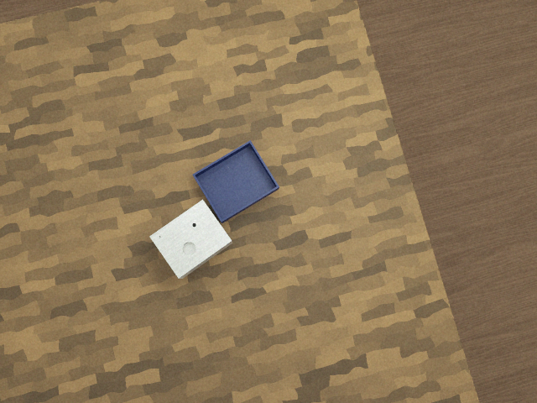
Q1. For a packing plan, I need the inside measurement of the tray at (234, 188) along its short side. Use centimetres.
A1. 10 centimeters

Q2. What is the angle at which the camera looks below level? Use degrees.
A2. 82 degrees

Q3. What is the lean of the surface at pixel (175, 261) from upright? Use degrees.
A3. 90 degrees

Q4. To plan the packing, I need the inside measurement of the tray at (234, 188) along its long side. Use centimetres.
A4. 13 centimeters

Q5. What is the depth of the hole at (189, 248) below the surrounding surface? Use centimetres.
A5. 1 centimeter

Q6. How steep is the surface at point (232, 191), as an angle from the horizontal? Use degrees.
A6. 0 degrees

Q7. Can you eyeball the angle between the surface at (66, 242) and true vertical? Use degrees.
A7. 90 degrees

